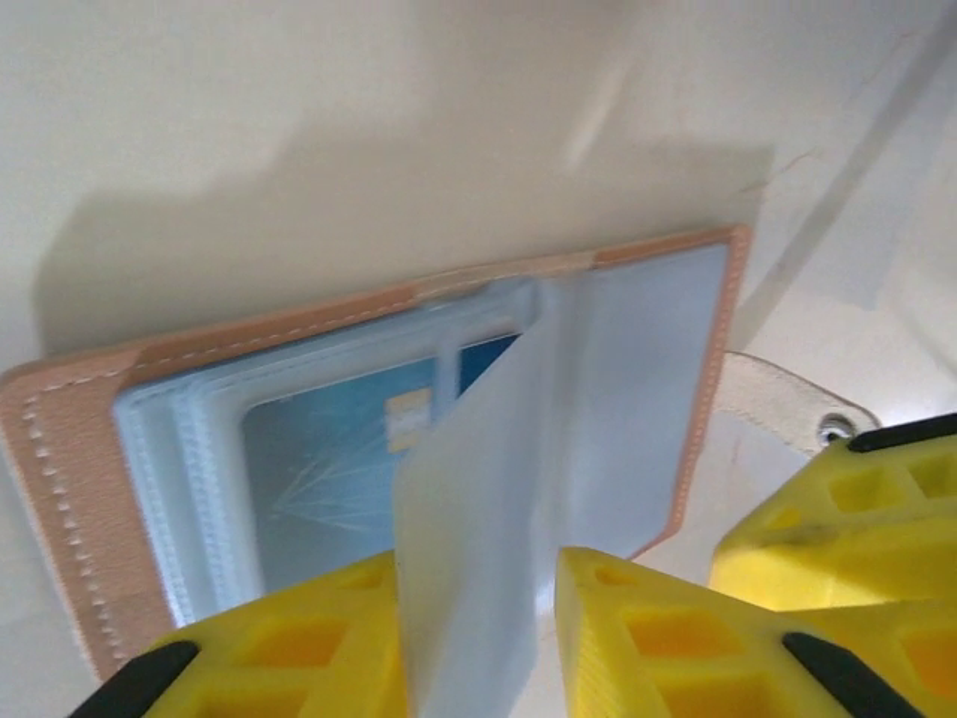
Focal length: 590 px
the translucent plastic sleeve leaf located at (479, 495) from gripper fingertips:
1.3 cm
